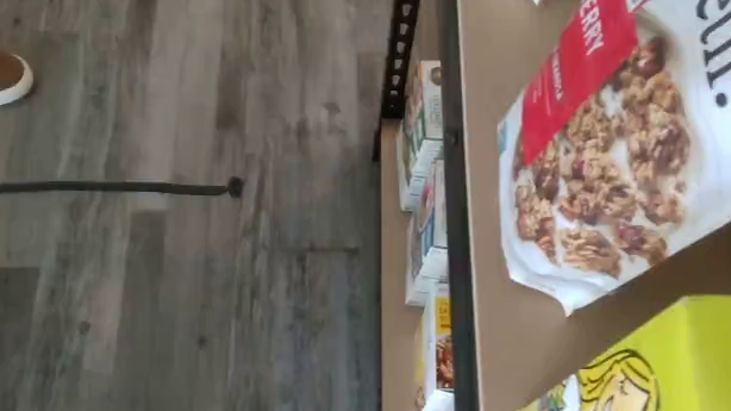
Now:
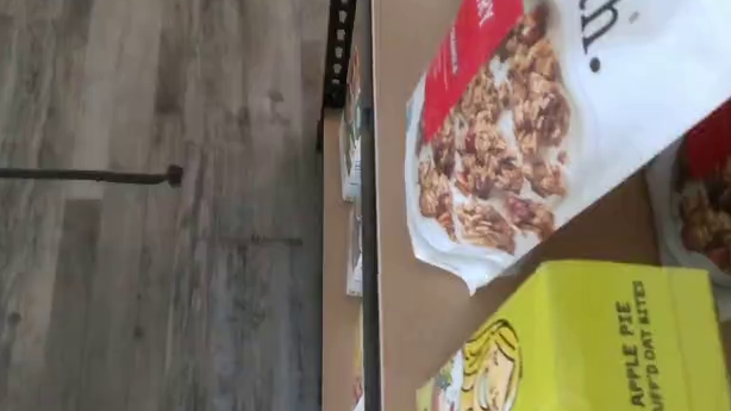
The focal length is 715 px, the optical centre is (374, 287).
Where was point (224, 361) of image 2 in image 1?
[285, 369]
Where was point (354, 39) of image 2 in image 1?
[415, 52]
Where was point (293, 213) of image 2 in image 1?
[350, 223]
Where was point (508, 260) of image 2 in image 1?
[612, 283]
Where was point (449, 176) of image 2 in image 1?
[552, 201]
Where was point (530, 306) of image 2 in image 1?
[666, 339]
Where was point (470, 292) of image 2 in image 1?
[566, 313]
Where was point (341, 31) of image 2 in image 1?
[400, 43]
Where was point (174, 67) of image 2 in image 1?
[234, 81]
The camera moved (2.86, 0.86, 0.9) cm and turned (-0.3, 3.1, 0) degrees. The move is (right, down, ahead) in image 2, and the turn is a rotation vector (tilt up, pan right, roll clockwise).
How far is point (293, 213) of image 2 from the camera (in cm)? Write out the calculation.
In image 1: (350, 223)
Lens distortion: small
With the camera's turn undone = (350, 223) rotated by (0.3, -3.1, 0) degrees = (311, 219)
Disparity in x = 311 − 293 = 18 px
Pixels from centre = 311 − 374 = -63 px
Depth = (focal length × move right − pixels from centre × move ahead) ÷ disparity = (715 × 2.86 − (-63) × 0.9) ÷ 18 = (2044.9 − (-56.7)) ÷ 18 = 2101.6 ÷ 18 = 116.8 cm
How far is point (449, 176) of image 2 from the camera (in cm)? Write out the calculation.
In image 1: (552, 201)
Lens distortion: small
With the camera's turn undone = (552, 201) rotated by (0.3, -3.1, 0) degrees = (512, 198)
Disparity in x = 512 − 449 = 63 px
Pixels from centre = 512 − 374 = 138 px
Depth = (focal length × move right − pixels from centre × move ahead) ÷ disparity = (715 × 2.86 − 138 × 0.9) ÷ 63 = (2044.9 − 124.2) ÷ 63 = 1920.7 ÷ 63 = 30.5 cm
